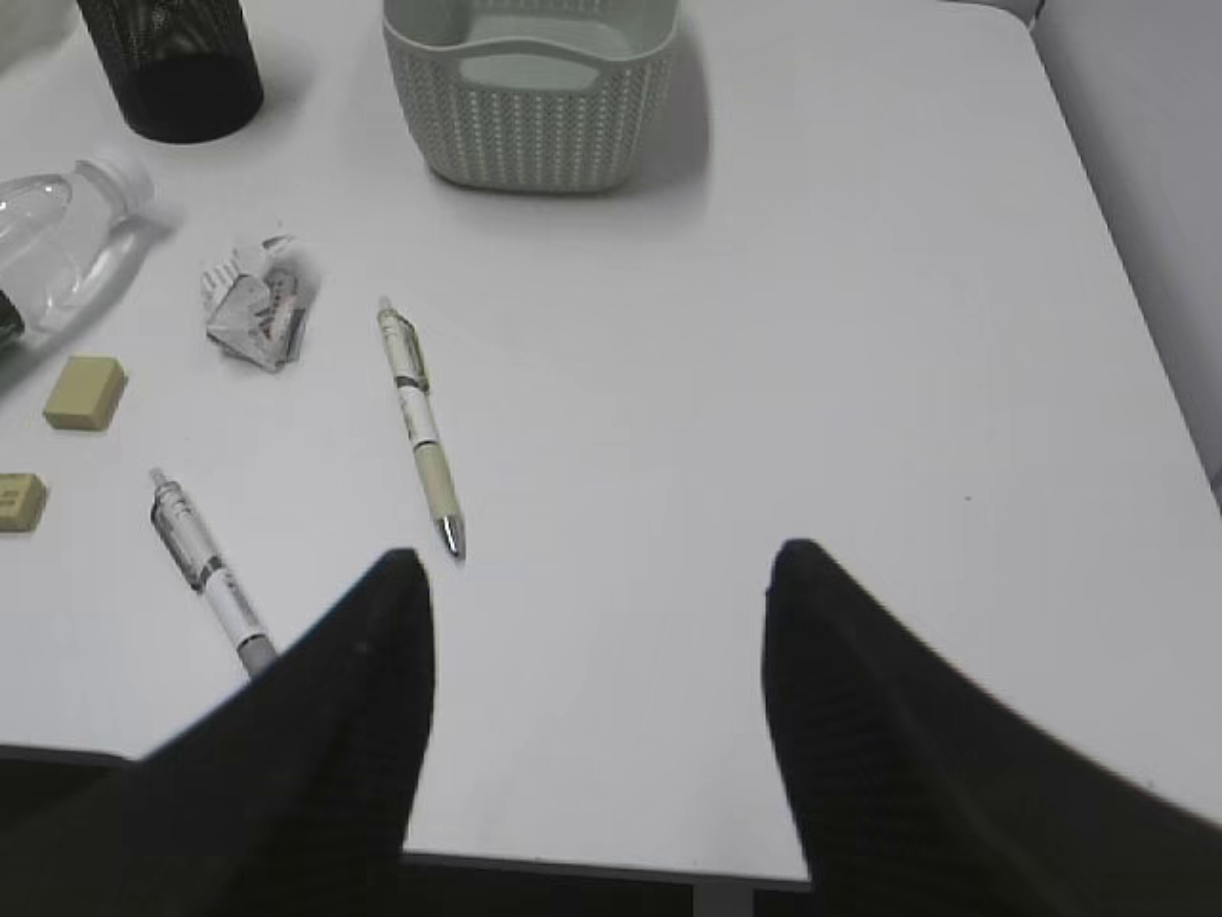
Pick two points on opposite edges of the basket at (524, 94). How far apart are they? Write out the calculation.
Real size: about 13.2 cm
Opposite edges: (400, 96), (665, 96)
Size in the image = 665 - 400 = 265 px
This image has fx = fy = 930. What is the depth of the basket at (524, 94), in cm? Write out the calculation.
Depth = focal length * real size / size in the image = 930 * 13.2 / 265 = 46.3 cm
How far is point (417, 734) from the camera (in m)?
0.11
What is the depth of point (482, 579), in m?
0.37
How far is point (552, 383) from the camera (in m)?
0.44
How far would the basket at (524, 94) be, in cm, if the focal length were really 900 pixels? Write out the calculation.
Depth = focal length * real size / size in the image = 900 * 13.2 / 265 = 44.8 cm
